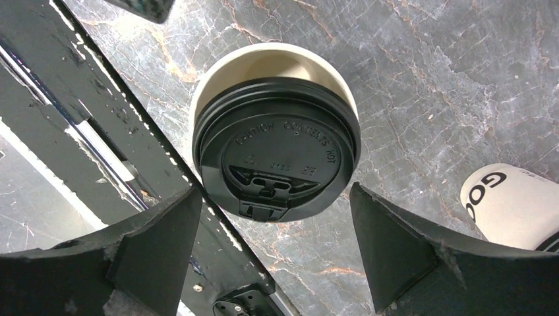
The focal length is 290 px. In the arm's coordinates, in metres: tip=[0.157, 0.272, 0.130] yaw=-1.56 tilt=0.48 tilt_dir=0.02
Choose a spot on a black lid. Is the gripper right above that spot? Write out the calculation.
Black lid: at (276, 148)
Spot straight below the gripper: (275, 190)
Gap right in the picture: about 0.001 m
Gap up in the picture: about 0.027 m
Picture right, in the arm's axes = (cos(yaw), sin(yaw)) = (cos(-1.56), sin(-1.56)) = (0.011, -1.000)
Picture up, in the arm's axes = (-sin(yaw), cos(yaw)) = (1.000, 0.011)
Move = gap right * picture right + gap up * picture up = 0.001 * (0.011, -1.000) + 0.027 * (1.000, 0.011) = (0.027, -0.001) m
Target = tip + move = (0.157, 0.272) + (0.027, -0.001) = (0.184, 0.271) m
Distance to move = sqrt(0.027^2 + (-0.001)^2) = 0.027 m
Lined up (within 0.02 m)? 0.027 >= 0.02, so no
